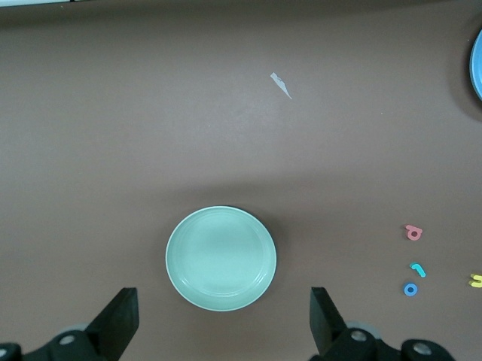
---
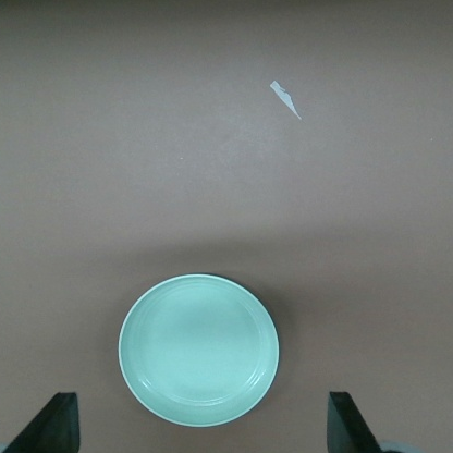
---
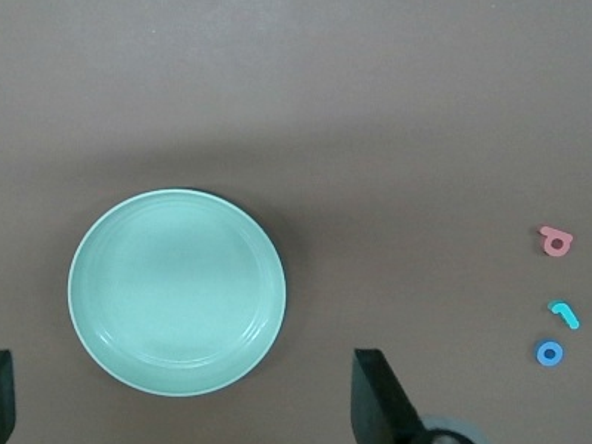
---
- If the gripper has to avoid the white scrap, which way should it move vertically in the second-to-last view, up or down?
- down
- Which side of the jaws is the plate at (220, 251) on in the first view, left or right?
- left
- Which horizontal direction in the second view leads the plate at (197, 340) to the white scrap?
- right
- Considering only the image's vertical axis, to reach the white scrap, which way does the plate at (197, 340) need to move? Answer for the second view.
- up
